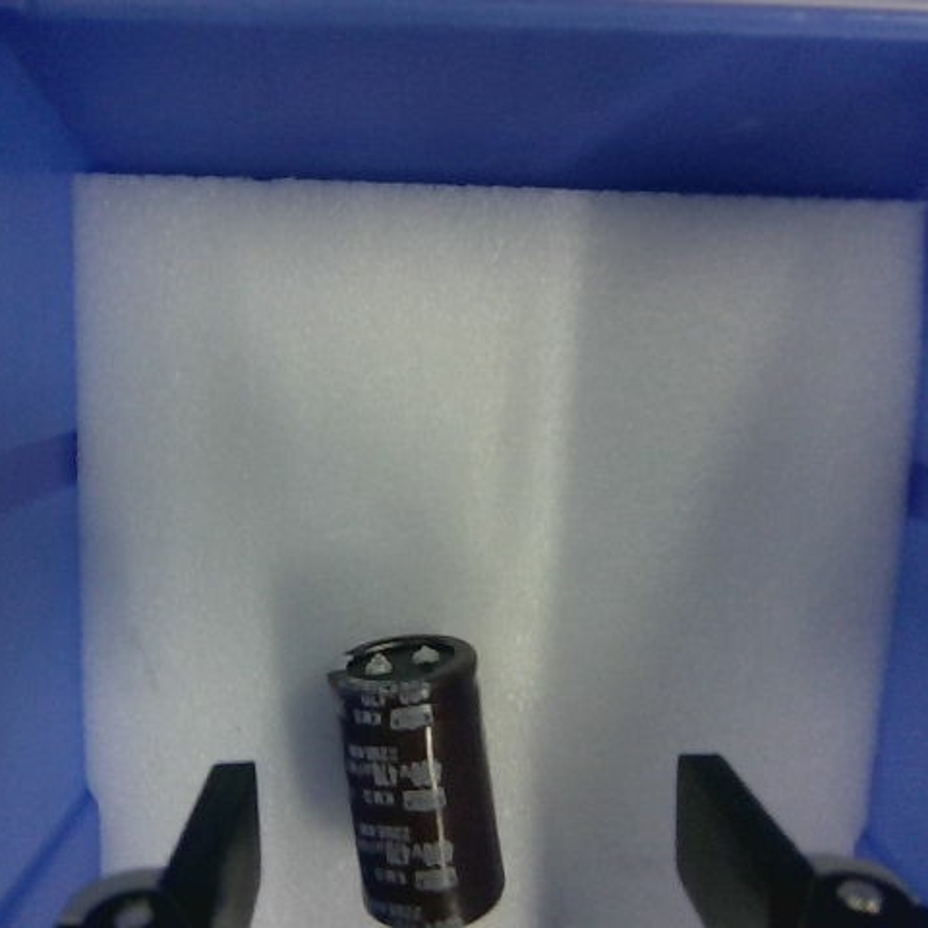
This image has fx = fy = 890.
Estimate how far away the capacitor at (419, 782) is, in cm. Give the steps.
Actual span ≈ 3.0 cm
Edges: (350, 791), (489, 774)
Span in the image = √((489 − 350)² + (791 − 774)²) = 140 px
Depth = focal length × actual span / span in the image = 890 × 3.0 / 140 = 19.1 cm
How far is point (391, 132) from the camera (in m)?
0.18
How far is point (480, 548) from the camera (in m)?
0.20
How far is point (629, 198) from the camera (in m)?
0.19
